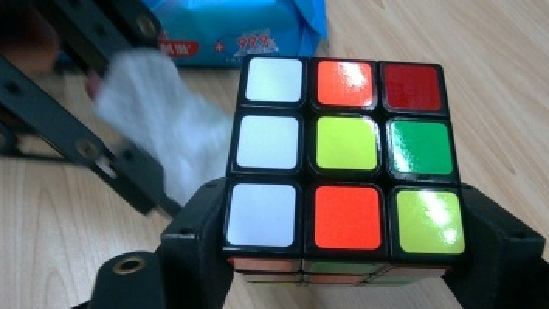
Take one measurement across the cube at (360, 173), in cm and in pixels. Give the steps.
Actual span ≈ 5.0 cm
Edges: (226, 169), (457, 177)
Span in the image = √((457 - 226)² + (177 - 169)²) = 231 px
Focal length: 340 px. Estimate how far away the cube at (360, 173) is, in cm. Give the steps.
Depth = focal length · actual span / span in the image = 340 · 5.0 / 231 = 7.4 cm
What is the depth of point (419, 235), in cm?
6.8
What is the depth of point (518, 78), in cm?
27.1
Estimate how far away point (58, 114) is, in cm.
9.8
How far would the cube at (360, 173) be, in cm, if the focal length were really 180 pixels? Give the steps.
Depth = focal length · actual span / span in the image = 180 · 5.0 / 231 = 3.9 cm
